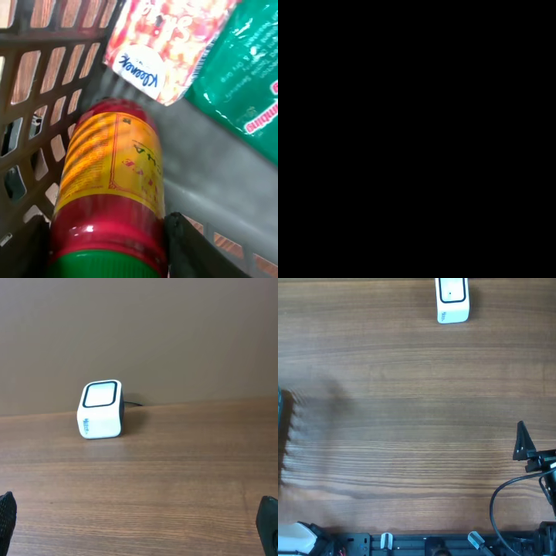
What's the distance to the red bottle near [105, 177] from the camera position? 3.5 in
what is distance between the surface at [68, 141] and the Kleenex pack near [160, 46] 3.7 in
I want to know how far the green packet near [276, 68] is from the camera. 5.7 in
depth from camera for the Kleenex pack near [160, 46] 5.5 in
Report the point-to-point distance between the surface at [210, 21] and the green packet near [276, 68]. 1.8 in
